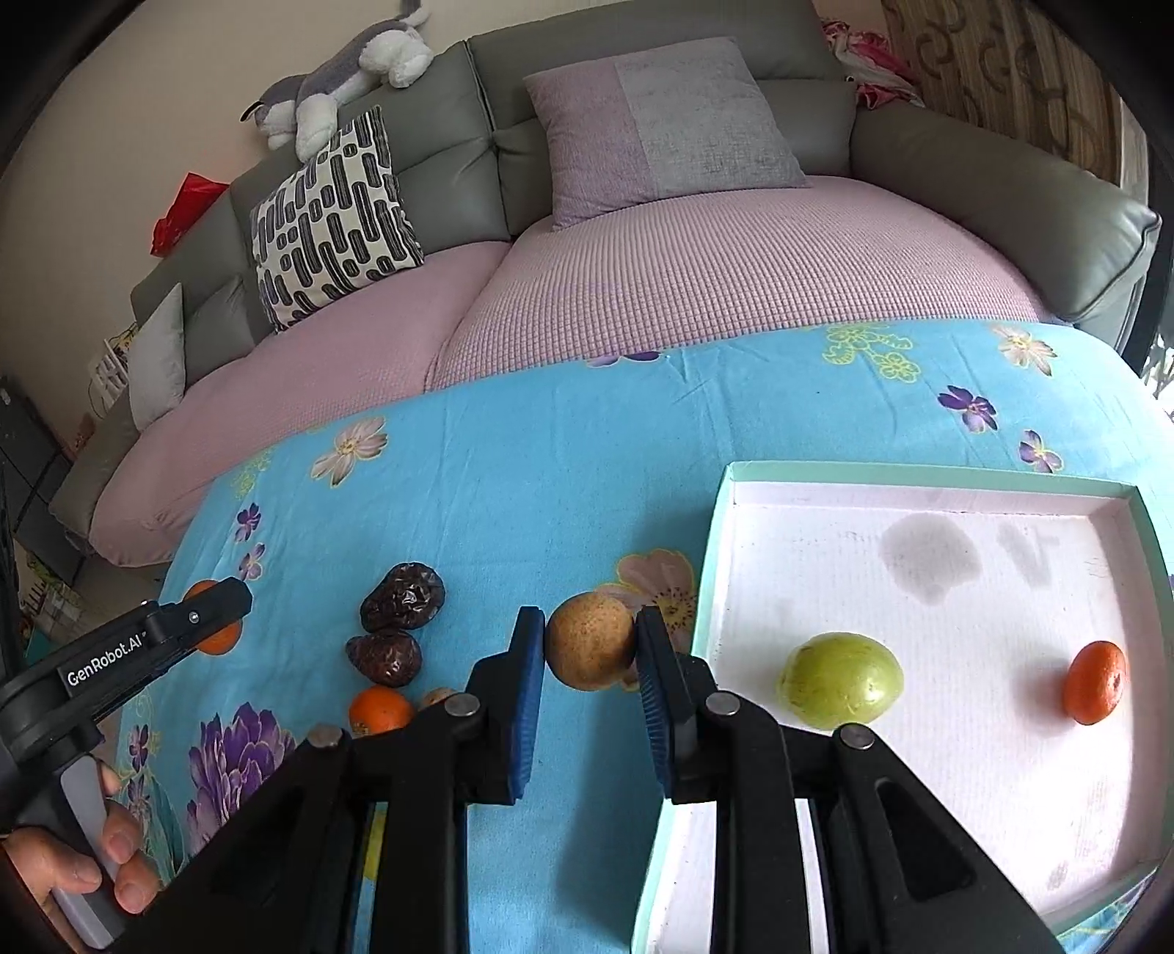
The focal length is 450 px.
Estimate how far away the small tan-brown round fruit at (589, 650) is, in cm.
12.4
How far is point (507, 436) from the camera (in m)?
0.317
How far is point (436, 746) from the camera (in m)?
0.067
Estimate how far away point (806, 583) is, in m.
0.193
